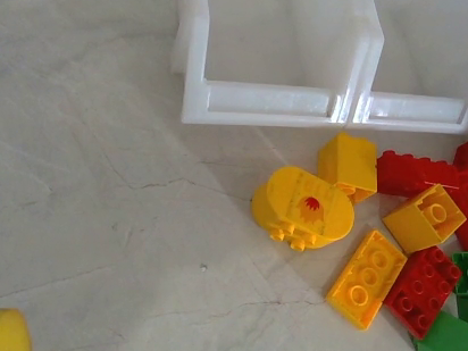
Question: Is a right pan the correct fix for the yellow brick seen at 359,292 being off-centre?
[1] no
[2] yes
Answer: 2

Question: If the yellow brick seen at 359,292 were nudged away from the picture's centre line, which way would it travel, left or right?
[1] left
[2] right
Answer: 2

